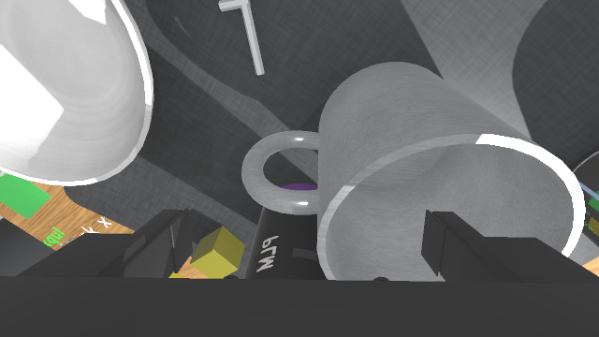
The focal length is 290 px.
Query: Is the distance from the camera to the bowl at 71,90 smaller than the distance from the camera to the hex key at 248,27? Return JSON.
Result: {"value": false}
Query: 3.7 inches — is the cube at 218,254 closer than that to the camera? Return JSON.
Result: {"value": false}
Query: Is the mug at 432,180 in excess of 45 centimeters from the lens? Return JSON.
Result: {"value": false}
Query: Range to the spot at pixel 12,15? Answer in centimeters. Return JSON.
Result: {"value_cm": 16.2}
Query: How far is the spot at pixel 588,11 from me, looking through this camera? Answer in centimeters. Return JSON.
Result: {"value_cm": 14.8}
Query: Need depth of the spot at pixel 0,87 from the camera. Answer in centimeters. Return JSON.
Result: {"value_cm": 17.6}
